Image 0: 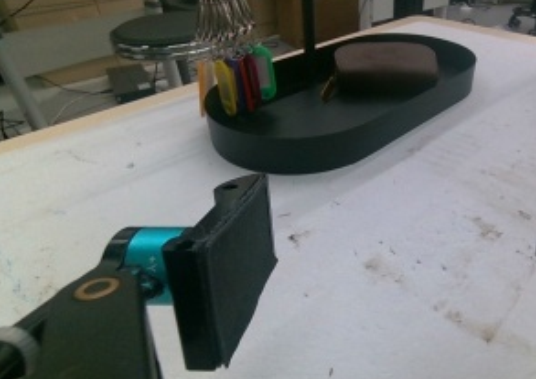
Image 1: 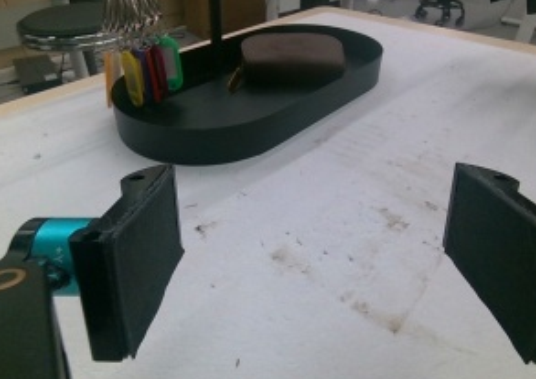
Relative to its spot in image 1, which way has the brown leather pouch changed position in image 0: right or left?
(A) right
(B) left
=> A
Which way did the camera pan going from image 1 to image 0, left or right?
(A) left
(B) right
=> A
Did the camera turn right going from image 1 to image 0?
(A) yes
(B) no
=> B
